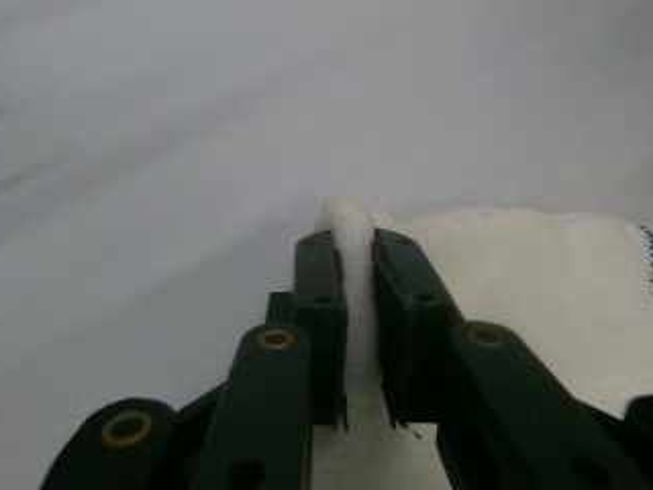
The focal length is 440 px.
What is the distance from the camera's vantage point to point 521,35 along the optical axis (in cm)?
19.1

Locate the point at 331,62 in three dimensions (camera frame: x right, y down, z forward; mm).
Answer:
(2, -64, 154)

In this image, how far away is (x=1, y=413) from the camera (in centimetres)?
8.5

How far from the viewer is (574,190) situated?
156 mm

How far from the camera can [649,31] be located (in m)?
0.219

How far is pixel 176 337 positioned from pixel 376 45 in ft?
0.414

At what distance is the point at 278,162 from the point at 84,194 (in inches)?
2.09

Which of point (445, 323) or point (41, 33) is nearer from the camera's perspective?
point (445, 323)

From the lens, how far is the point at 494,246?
0.102 m

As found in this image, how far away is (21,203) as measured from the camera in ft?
0.343

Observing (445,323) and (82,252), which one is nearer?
(445,323)

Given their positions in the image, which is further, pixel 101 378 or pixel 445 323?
pixel 101 378

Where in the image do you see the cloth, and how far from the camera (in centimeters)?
[570, 297], 10.1 centimeters

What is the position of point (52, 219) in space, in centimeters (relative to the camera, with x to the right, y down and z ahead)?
(-6.7, -0.6, 10.5)

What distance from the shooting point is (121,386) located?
93mm

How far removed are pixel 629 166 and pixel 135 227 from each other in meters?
0.174

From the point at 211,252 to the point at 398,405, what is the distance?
0.061m

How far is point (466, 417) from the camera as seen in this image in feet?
0.202
